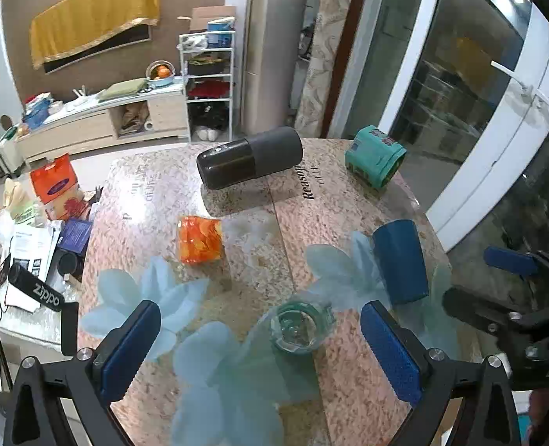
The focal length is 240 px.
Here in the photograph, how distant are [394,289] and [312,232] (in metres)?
0.157

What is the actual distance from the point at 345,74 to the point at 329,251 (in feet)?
4.693

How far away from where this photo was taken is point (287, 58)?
1.285m

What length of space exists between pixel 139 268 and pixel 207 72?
1.381 metres

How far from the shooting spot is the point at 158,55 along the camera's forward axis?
133.2 centimetres

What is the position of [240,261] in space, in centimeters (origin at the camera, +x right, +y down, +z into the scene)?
(-4.9, 5.4, 33.6)

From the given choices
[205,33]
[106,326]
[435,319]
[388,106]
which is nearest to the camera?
[106,326]

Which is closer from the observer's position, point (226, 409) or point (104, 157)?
point (226, 409)

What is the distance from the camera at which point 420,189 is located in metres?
1.746

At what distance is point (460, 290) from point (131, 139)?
2031 millimetres

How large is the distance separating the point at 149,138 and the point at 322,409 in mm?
1946

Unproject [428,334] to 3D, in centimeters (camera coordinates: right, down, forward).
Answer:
(24.9, 17.2, 29.4)

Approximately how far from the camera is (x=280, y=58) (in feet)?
4.142

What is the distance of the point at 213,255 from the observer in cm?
29.7

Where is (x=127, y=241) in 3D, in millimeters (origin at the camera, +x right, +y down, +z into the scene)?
(-232, 27, 328)

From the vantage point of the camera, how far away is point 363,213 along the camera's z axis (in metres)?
0.421

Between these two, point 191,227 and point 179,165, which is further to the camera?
point 179,165

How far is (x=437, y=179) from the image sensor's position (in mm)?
1913

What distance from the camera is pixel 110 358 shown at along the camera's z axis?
59 millimetres

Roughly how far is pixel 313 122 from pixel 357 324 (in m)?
1.484

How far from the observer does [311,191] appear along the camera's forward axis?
435 millimetres

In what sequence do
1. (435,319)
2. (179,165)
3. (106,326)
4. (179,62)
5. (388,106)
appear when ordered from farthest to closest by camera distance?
(179,62) > (388,106) > (179,165) > (435,319) > (106,326)

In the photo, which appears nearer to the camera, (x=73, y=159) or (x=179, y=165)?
(x=179, y=165)
